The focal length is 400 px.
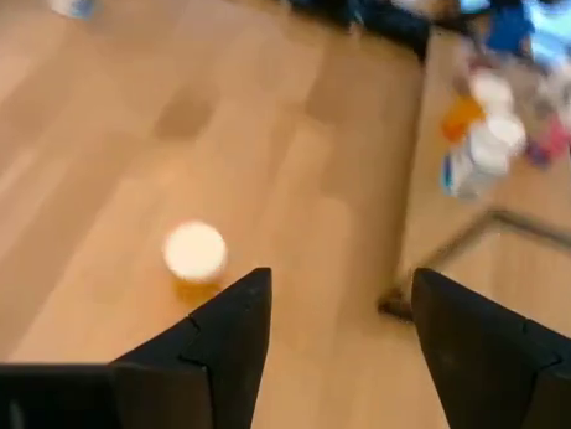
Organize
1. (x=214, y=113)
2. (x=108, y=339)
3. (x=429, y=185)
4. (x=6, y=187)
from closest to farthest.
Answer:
1. (x=108, y=339)
2. (x=6, y=187)
3. (x=429, y=185)
4. (x=214, y=113)

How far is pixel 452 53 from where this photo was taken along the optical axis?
576 millimetres

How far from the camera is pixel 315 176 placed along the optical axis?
0.464 metres

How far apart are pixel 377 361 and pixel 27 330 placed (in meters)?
0.290

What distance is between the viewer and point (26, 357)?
30.7 cm

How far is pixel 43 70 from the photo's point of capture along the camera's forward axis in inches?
18.08

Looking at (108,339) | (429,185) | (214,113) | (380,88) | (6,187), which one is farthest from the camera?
(380,88)

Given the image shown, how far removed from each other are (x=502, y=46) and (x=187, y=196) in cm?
41.7

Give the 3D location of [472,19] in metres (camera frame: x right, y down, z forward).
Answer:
(0.279, -0.291, 0.584)

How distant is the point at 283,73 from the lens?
0.545 metres

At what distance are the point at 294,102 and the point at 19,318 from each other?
14.71 inches

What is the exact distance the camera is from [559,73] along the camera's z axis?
47.5cm

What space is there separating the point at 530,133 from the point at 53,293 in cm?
56.4

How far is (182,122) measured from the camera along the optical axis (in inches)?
18.27

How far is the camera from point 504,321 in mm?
72

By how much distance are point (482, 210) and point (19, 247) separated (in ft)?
1.472

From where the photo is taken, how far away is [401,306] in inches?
14.75

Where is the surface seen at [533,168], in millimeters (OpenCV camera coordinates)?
(306, -57, 477)

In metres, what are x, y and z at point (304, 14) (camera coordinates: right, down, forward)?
(0.030, -0.313, 0.628)

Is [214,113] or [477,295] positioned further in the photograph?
[214,113]

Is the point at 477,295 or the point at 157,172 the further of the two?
the point at 157,172

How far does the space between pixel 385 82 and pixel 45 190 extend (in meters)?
0.456

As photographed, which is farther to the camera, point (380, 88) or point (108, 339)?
point (380, 88)
